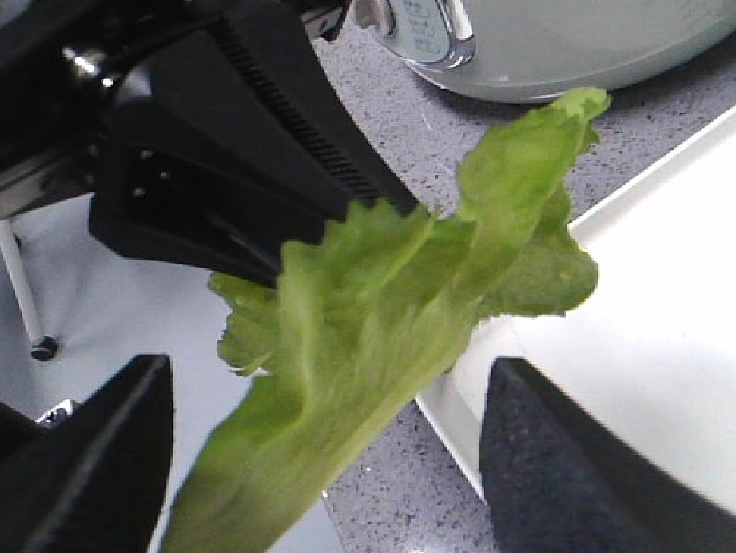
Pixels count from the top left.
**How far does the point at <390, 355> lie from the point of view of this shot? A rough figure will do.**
13 centimetres

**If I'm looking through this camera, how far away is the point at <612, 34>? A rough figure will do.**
34 centimetres

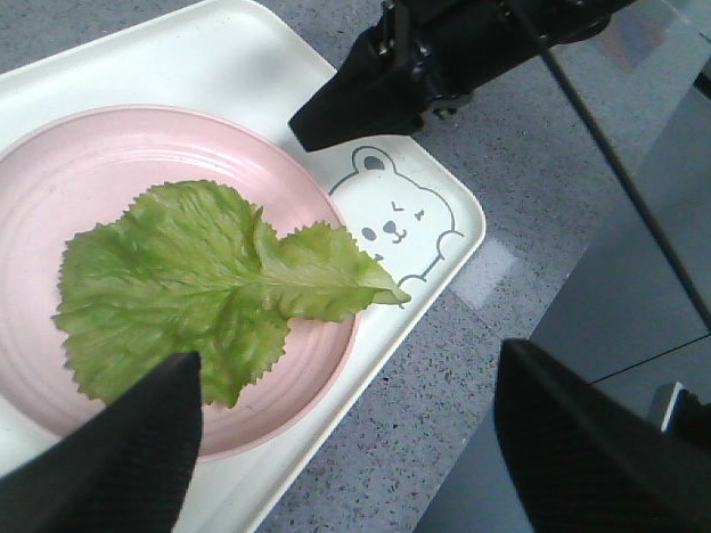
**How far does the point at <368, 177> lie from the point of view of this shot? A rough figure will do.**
40 centimetres

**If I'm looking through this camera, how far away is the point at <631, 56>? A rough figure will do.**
66 centimetres

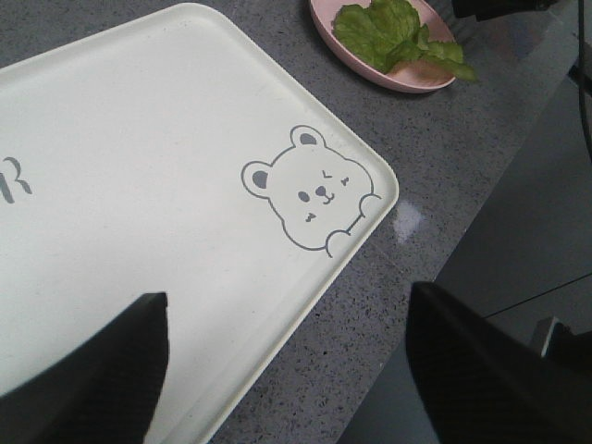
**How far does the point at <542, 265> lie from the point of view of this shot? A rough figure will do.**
107 centimetres

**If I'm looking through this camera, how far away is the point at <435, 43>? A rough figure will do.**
53 centimetres

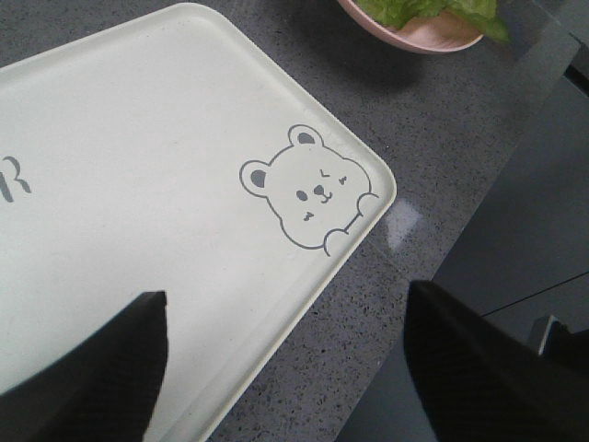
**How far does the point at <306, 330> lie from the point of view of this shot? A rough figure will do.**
31 centimetres

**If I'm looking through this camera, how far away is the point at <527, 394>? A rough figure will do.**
7 centimetres

